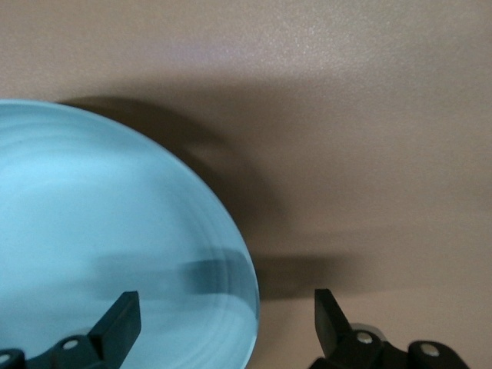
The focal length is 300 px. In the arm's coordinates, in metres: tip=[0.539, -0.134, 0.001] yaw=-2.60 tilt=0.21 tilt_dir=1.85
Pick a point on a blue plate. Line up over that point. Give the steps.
Blue plate: at (106, 217)
Spot straight below the gripper: (228, 293)
Offset right in the picture ≈ -0.064 m
Offset up in the picture ≈ 0.042 m
Picture right, in the arm's axes = (cos(yaw), sin(yaw)) = (cos(-2.60), sin(-2.60)) = (-0.857, -0.516)
Picture up, in the arm's axes = (-sin(yaw), cos(yaw)) = (0.516, -0.857)
Move = offset right × picture right + offset up × picture up = -0.064 × (-0.857, -0.516) + 0.042 × (0.516, -0.857) = (0.077, -0.003) m
New position = tip + move = (0.539, -0.134) + (0.077, -0.003) = (0.616, -0.137) m
Length of the move = √(0.077² + (-0.003)²) = 0.077 m
Lined up to begin with (within 0.02 m)? 0.077 ≥ 0.02, so no
